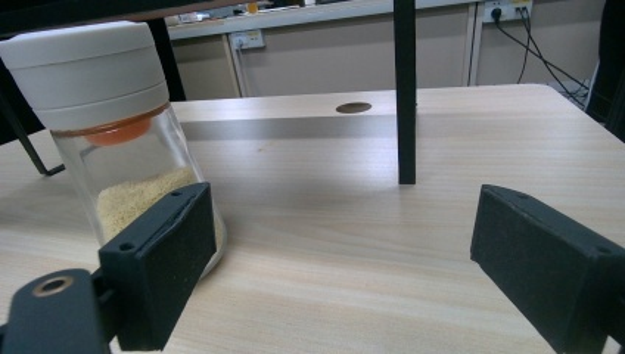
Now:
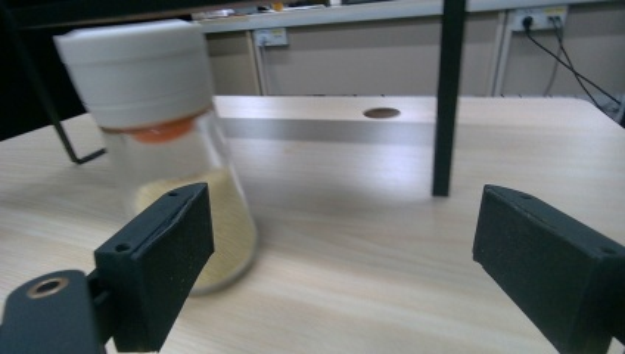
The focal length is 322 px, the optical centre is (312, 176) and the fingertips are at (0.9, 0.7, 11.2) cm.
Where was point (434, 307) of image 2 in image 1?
[399, 289]
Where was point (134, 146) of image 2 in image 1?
[90, 149]
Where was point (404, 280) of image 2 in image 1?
[371, 266]
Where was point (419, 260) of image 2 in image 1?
[386, 246]
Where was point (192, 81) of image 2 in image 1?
[145, 80]
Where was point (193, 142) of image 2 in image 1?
[152, 142]
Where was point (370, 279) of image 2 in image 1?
[338, 267]
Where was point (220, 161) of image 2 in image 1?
[182, 160]
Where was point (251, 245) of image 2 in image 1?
[220, 243]
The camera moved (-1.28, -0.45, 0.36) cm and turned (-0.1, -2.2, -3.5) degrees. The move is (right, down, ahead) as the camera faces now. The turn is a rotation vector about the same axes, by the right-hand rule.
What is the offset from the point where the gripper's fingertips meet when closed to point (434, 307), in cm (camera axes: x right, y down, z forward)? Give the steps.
Match in image 1: (399, 289)
Lens distortion: small
Corrected for the turn = (399, 289) rotated by (0.1, 2.2, 3.5) degrees = (405, 295)
Parallax in x = 405 - 434 = -29 px
Pixels from centre = 405 - 312 = 93 px
Depth = (focal length × move right - pixels from centre × move ahead) / parallax = (322 × (-1.28) - 93 × 0.36) / (-29) = (-412.16 - 33.48) / (-29) = -445.64 / (-29) = 15.4 cm
Right of the camera = (x - centre x) × depth / focal length = (434 - 312) × 15.4 / 322 = 5.8 cm
Down from the camera = (y - centre y) × depth / focal length = (307 - 176) × 15.4 / 322 = 6.3 cm
From the fingertips = (right, down, depth) - fingertips = (5.8, 6.3, 15.4) - (0.9, 0.7, 11.2) = (4.9, 5.6, 4.2) cm
Between the fingers? no
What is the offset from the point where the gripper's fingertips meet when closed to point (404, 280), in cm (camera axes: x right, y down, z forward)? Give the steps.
Match in image 1: (371, 266)
Lens distortion: small
Corrected for the turn = (371, 266) rotated by (0.1, 2.2, 3.5) degrees = (378, 270)
Parallax in x = 378 - 404 = -26 px
Pixels from centre = 378 - 312 = 66 px
Depth = (focal length × move right - pixels from centre × move ahead) / parallax = (322 × (-1.28) - 66 × 0.36) / (-26) = (-412.16 - 23.76) / (-26) = -435.92 / (-26) = 16.8 cm
Right of the camera = (x - centre x) × depth / focal length = (404 - 312) × 16.8 / 322 = 4.8 cm
Down from the camera = (y - centre y) × depth / focal length = (280 - 176) × 16.8 / 322 = 5.4 cm
From the fingertips = (right, down, depth) - fingertips = (4.8, 5.4, 16.8) - (0.9, 0.7, 11.2) = (3.9, 4.7, 5.6) cm
Between the fingers? no
